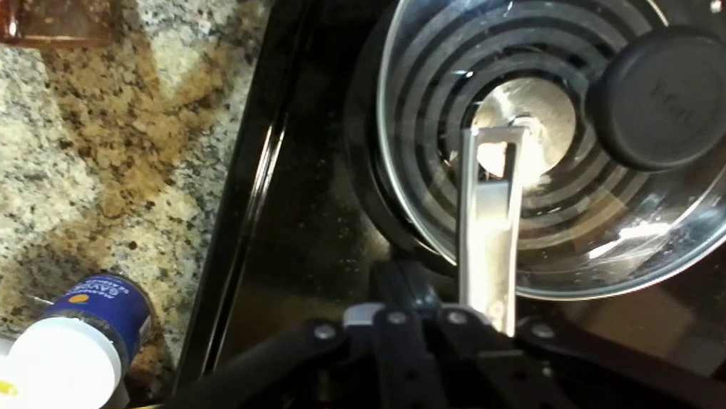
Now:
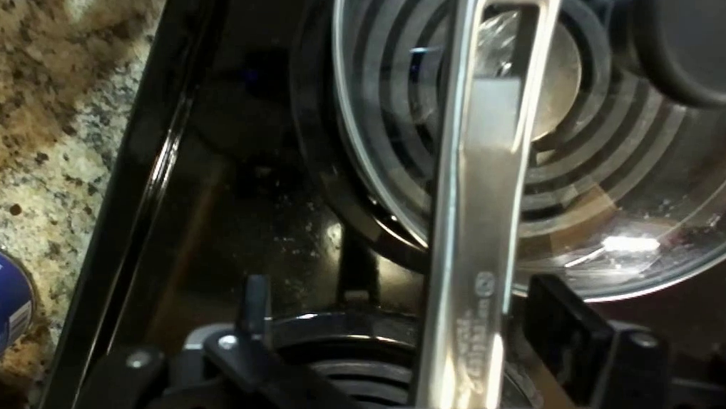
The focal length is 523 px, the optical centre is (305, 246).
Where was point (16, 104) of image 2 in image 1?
[128, 166]
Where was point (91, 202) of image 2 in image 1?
[190, 235]
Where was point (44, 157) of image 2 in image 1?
[152, 204]
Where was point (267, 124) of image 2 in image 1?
[328, 175]
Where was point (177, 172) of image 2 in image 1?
[264, 214]
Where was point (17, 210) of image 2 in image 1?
[134, 245]
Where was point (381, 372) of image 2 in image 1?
hidden
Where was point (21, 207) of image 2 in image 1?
[137, 243]
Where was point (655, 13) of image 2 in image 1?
[607, 112]
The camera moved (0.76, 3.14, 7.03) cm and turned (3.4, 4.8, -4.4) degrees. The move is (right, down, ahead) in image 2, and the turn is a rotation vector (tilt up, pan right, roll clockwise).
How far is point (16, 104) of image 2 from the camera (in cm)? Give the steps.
Match in image 1: (128, 166)
Lens distortion: small
Without the rotation = (128, 166) rotated by (-3.4, -4.8, 4.4) degrees = (85, 180)
Parallax in y = 180 - 104 = 76 px
Pixels from centre = 180 - 246 = -66 px
Depth = (focal length × move down - pixels from centre × move ahead) / parallax = (523 × 3.14 - (-66) × 7.03) / 76 = (1642.22 - (-463.98)) / 76 = 2106.2 / 76 = 27.7 cm
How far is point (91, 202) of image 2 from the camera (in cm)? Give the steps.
Match in image 1: (190, 235)
Lens distortion: small
Without the rotation = (190, 235) rotated by (-3.4, -4.8, 4.4) degrees = (143, 255)
Parallax in y = 255 - 202 = 53 px
Pixels from centre = 255 - 246 = 9 px
Depth = (focal length × move down - pixels from centre × move ahead) / parallax = (523 × 3.14 - 9 × 7.03) / 53 = (1642.22 - 63.27) / 53 = 1578.95 / 53 = 29.8 cm
